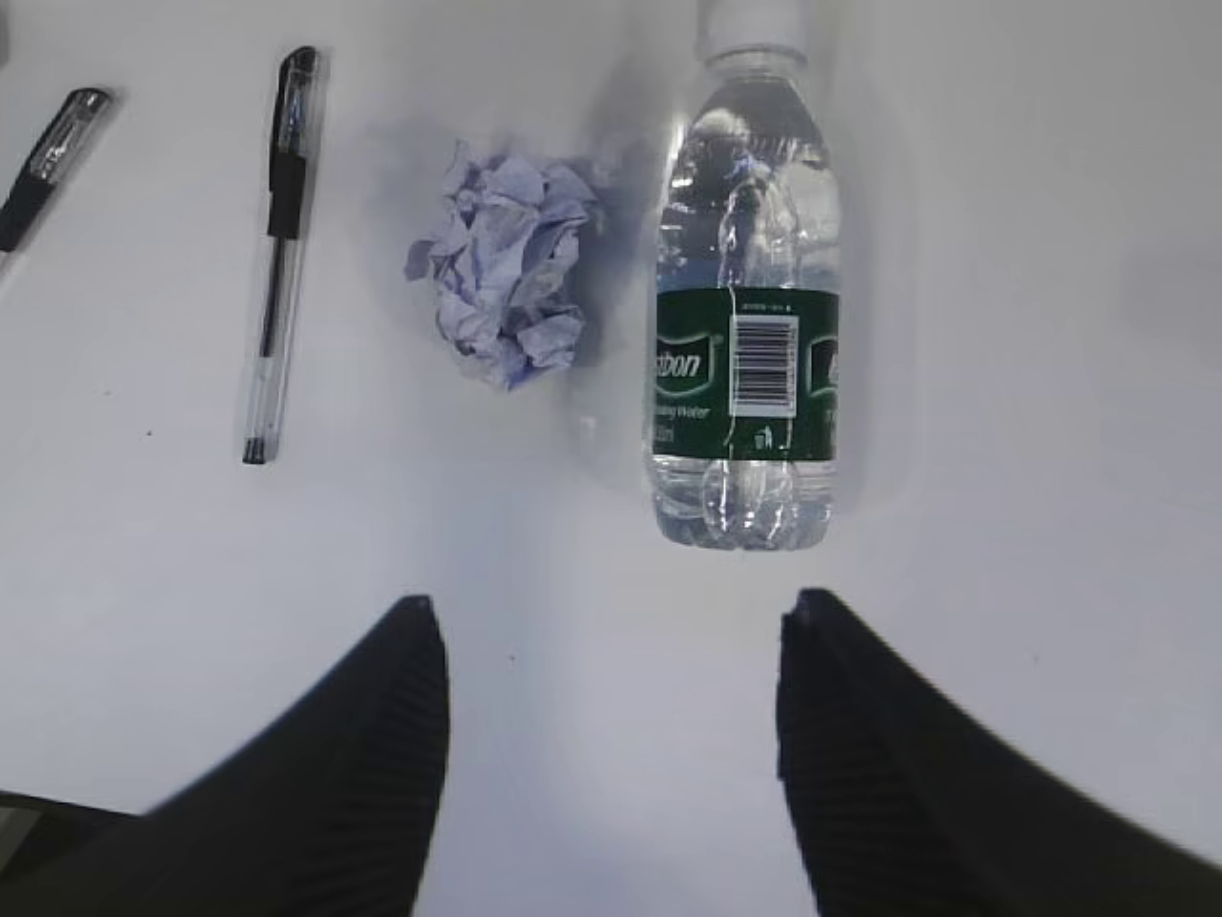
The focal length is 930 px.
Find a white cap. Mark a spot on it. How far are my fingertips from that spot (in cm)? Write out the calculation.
Where the fingertips would meet: pixel (606, 619), depth ≈ 12.1 cm
White cap: pixel (766, 33), depth ≈ 29.9 cm
Forward = object depth - fingertip depth = 29.9 - 12.1 = 17.8 cm
Right of the fingertips ≈ 4.9 cm
Down from the fingertips ≈ -14.9 cm
Straight-line distance = √(forward² + right² + down²) = √(17.8² + 4.9² + (-14.9)²) = 23.7 cm
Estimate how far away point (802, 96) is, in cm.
30.9
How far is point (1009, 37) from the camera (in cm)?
33.9
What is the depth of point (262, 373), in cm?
35.1
